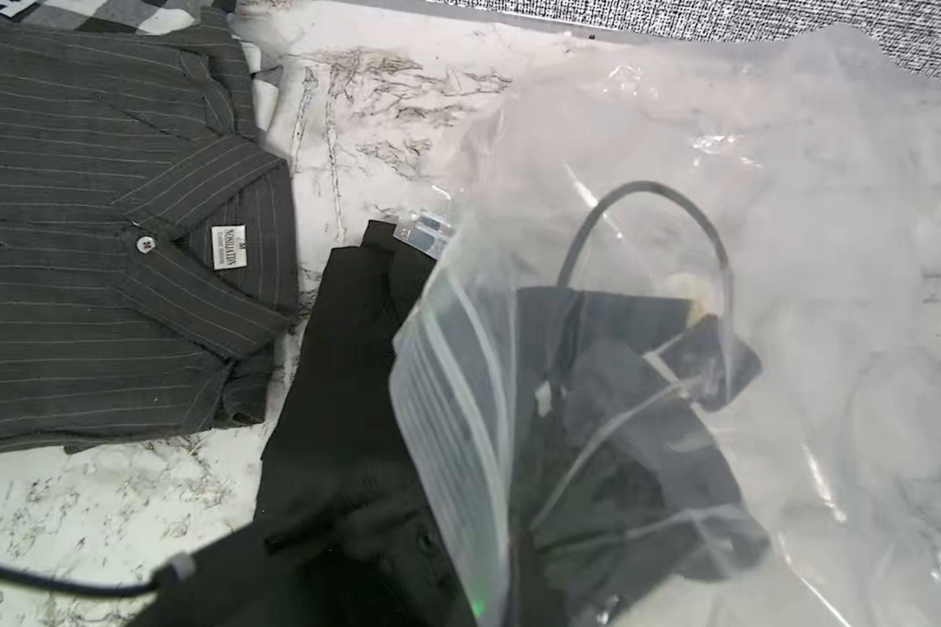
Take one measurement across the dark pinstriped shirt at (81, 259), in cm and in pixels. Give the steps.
Physical size ≈ 29.6 cm
Endpoints: (59, 31), (99, 442)
Size in pixels = √((99 − 59)² + (442 − 31)²) = 413 px
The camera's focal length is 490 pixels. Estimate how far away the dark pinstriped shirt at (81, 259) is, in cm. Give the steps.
Distance = focal length × physical size / size in pixels = 490 × 29.6 / 413 = 35.1 cm
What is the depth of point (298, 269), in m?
0.383
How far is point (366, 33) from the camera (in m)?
0.484
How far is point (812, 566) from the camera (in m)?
0.311
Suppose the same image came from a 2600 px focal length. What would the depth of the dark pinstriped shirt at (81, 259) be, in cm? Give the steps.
Distance = focal length × physical size / size in pixels = 2600 × 29.6 / 413 = 186.3 cm
